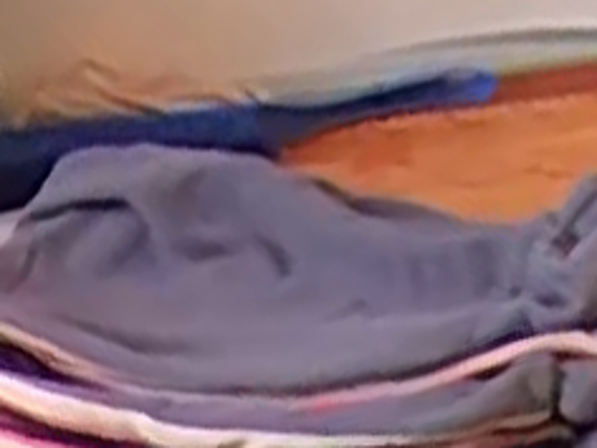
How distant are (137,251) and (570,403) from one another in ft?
1.097

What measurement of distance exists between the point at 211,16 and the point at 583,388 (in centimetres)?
64.5

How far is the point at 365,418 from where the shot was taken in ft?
2.501

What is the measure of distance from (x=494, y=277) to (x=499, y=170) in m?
0.274

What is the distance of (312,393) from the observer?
2.585ft

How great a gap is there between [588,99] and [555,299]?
0.402 metres

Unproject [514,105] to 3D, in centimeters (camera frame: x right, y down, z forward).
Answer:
(13.8, -7.6, 115.2)

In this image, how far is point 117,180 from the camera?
3.330 feet

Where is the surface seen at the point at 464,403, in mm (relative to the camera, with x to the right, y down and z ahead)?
(69, 75, 746)

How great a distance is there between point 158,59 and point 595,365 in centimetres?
67.1

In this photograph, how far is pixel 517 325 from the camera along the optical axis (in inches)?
29.37

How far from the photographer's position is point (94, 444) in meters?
0.817

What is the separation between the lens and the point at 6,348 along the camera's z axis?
0.858 m

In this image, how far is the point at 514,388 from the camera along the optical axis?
2.424 ft

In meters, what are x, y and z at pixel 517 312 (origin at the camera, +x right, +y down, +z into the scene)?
(0.092, 0.037, 0.754)

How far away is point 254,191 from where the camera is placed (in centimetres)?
96.3

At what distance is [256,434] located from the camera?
77.7cm

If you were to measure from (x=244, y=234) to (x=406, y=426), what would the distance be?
0.246 m
